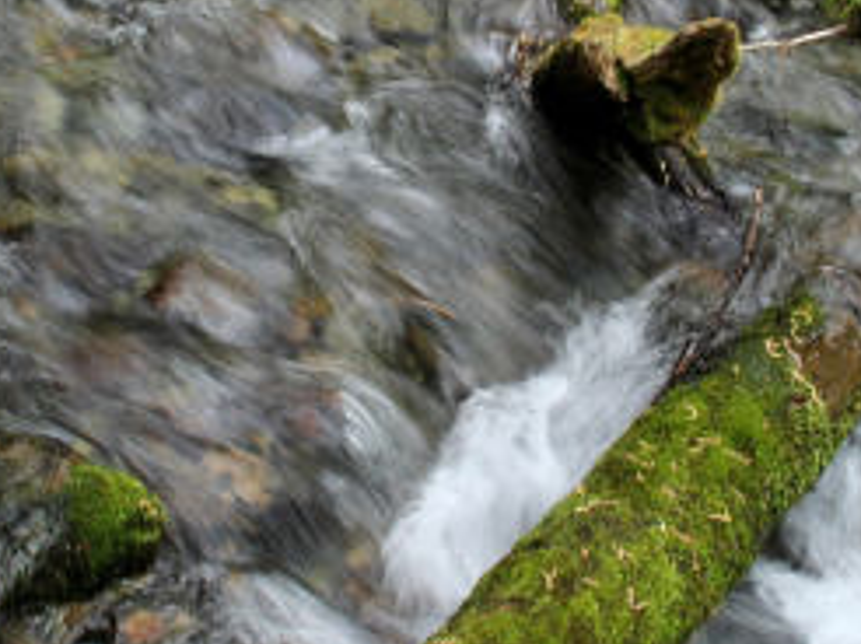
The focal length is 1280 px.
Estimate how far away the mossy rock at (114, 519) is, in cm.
338.5
